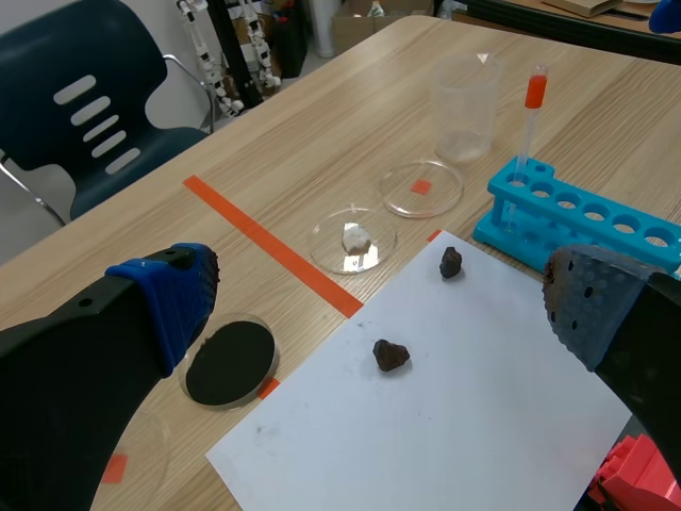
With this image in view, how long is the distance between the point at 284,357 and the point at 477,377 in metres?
0.160

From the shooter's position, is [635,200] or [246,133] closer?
[635,200]

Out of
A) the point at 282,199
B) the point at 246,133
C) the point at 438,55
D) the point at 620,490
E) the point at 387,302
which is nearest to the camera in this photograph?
the point at 620,490

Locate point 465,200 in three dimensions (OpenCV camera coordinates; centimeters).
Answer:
(13.0, -6.7, 44.9)

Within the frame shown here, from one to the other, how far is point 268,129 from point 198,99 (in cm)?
133.1

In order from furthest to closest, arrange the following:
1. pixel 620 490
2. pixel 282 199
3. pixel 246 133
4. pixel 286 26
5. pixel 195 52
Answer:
pixel 286 26, pixel 195 52, pixel 246 133, pixel 282 199, pixel 620 490

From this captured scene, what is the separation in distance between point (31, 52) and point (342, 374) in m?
1.040

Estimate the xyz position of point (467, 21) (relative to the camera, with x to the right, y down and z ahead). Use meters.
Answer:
(0.293, -0.574, 0.985)

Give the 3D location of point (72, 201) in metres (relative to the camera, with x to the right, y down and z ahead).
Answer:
(-0.712, -0.162, 1.088)

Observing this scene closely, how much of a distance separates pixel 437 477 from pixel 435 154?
1.179 ft

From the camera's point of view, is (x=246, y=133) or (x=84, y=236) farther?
(x=246, y=133)

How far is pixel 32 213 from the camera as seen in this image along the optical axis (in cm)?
100.6

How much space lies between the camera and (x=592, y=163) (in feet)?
1.490

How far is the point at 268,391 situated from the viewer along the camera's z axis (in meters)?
0.346

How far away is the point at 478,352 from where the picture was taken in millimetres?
337

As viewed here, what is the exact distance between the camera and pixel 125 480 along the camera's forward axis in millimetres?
318

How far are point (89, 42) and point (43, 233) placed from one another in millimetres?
480

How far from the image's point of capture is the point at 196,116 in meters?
1.730

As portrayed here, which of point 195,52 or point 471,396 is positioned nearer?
point 471,396

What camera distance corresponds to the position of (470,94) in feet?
1.369

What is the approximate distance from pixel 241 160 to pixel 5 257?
0.810 m

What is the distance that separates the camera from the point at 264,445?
31.8 centimetres

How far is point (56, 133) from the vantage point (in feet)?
3.196
